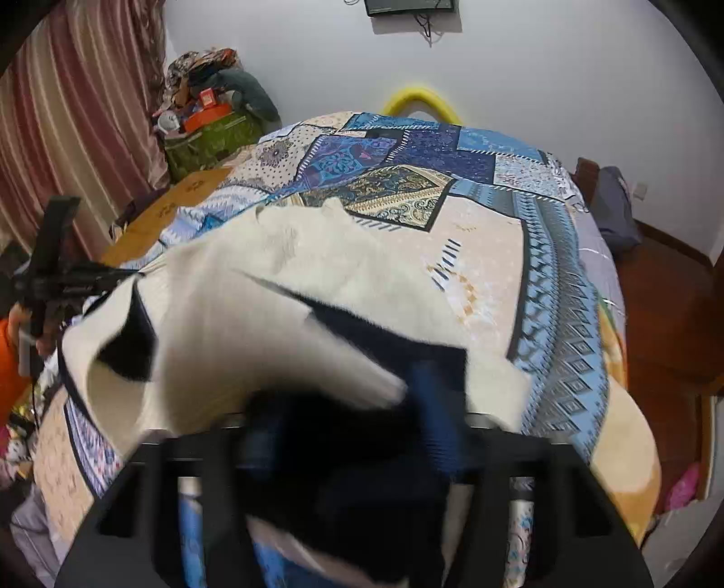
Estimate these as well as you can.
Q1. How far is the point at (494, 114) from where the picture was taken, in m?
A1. 0.977 metres

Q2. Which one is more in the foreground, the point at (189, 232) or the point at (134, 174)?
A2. the point at (189, 232)

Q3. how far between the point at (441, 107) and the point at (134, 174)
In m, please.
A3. 1.793 metres

